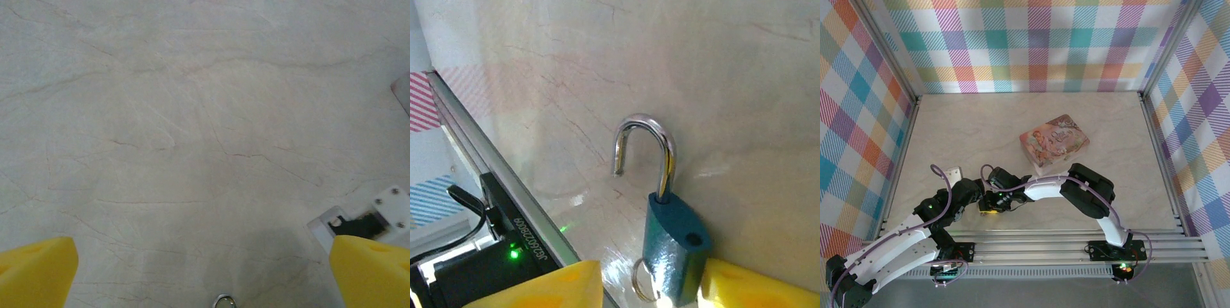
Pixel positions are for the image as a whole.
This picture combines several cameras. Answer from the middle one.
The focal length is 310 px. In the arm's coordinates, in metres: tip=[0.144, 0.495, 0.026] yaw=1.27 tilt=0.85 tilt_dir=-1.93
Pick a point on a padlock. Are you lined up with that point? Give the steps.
Padlock: at (671, 253)
Going straight down, the gripper lands at: (655, 270)
Gap right in the picture ≈ 0.007 m
Gap up in the picture ≈ 0.012 m
Picture right, in the arm's axes = (cos(yaw), sin(yaw)) = (cos(1.27), sin(1.27)) = (0.296, 0.955)
Picture up, in the arm's axes = (-sin(yaw), cos(yaw)) = (-0.955, 0.296)
Move = gap right × picture right + gap up × picture up = 0.007 × (0.296, 0.955) + 0.012 × (-0.955, 0.296) = (-0.009, 0.010) m
Target = tip + move = (0.144, 0.495) + (-0.009, 0.010) = (0.135, 0.505) m
Distance to move = √((-0.009)² + 0.010²) = 0.013 m
Lined up (within 0.02 m)? 0.013 < 0.02, so yes
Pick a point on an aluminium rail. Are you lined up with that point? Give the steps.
Aluminium rail: at (492, 168)
Going straight down, the gripper lands at: (655, 270)
Gap right in the picture ≈ -0.223 m
Gap up in the picture ≈ -0.045 m, ignoring height (the point only appears above the landing spot because of the viewpoint)
Picture right, in the arm's axes = (cos(yaw), sin(yaw)) = (cos(1.27), sin(1.27)) = (0.296, 0.955)
Picture up, in the arm's axes = (-sin(yaw), cos(yaw)) = (-0.955, 0.296)
Move = gap right × picture right + gap up × picture up = -0.223 × (0.296, 0.955) + (-0.045) × (-0.955, 0.296) = (-0.023, -0.226) m
Target = tip + move = (0.144, 0.495) + (-0.023, -0.226) = (0.121, 0.269) m
Distance to move = √((-0.023)² + (-0.226)²) = 0.227 m
Lined up (within 0.02 m)? 0.227 ≥ 0.02, so no
